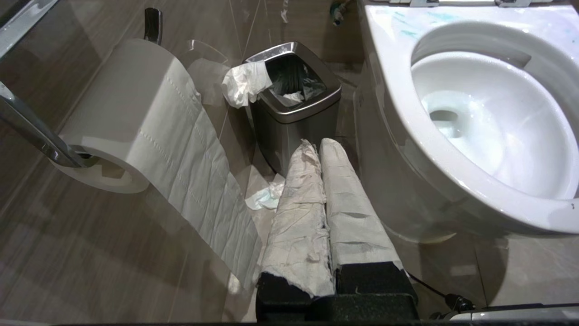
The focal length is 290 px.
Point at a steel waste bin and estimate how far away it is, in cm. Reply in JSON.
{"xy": [294, 109], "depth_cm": 63.2}
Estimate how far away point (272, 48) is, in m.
0.739
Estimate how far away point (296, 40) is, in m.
1.126
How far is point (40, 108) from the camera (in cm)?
22.2
